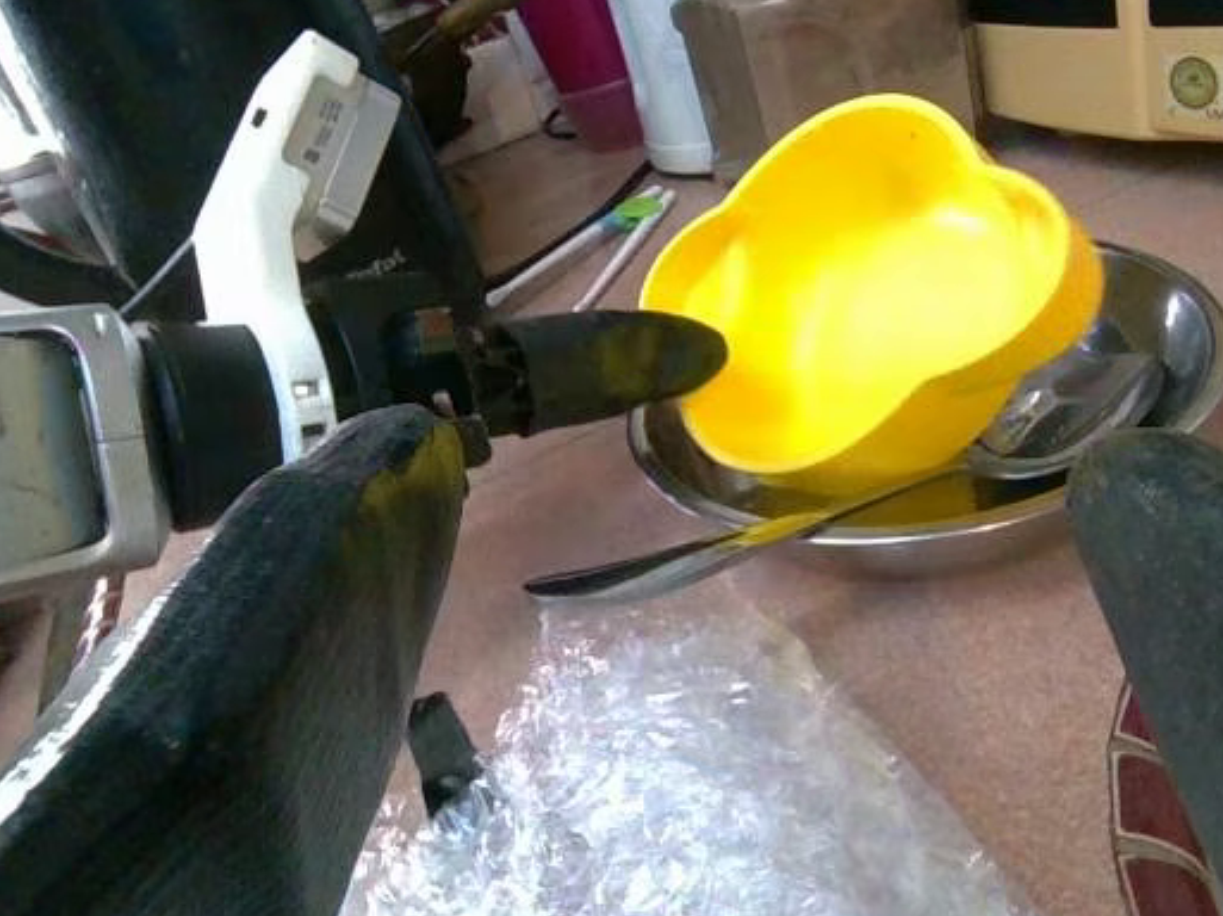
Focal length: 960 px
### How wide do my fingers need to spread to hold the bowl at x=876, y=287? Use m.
0.102 m

